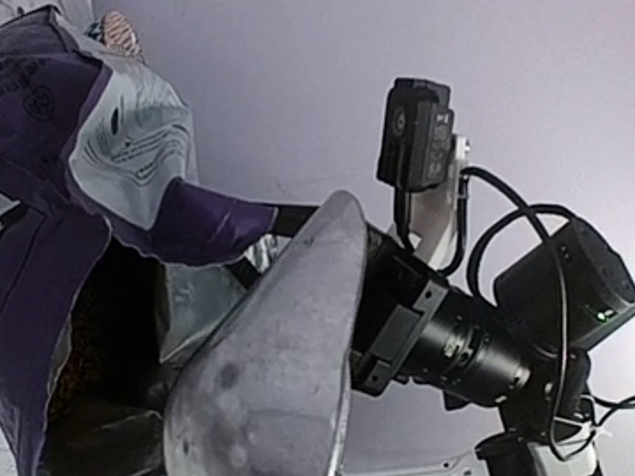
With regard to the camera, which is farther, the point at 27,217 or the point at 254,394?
the point at 27,217

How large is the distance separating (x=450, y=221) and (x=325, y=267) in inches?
6.75

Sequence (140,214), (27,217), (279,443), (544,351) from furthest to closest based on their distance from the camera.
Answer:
(544,351) → (140,214) → (27,217) → (279,443)

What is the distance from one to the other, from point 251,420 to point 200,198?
17.3 cm

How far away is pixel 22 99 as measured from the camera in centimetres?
27.3

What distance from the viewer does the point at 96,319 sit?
32.3 centimetres

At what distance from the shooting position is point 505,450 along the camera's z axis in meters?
0.56

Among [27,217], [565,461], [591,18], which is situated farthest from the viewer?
[591,18]

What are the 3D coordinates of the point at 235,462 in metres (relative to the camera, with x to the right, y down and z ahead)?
(-0.014, 0.039, 0.098)

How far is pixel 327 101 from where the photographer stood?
748 mm

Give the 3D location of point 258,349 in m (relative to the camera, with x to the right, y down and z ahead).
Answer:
(-0.011, 0.021, 0.109)

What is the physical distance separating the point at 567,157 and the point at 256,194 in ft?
1.33

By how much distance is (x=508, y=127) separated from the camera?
2.383 feet

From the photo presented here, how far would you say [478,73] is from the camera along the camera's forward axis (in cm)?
72.9

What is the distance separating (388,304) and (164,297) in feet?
0.38

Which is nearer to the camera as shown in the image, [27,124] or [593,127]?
[27,124]

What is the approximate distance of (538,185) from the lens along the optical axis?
28.52 inches

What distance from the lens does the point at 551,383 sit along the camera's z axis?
319mm

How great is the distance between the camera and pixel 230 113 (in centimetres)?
75.9

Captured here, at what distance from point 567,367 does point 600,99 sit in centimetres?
53.2

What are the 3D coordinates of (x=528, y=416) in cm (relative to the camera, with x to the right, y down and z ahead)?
(12.8, 10.8, 33.4)

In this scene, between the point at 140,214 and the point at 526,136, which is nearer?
the point at 140,214

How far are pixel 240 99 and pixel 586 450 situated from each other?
580 millimetres
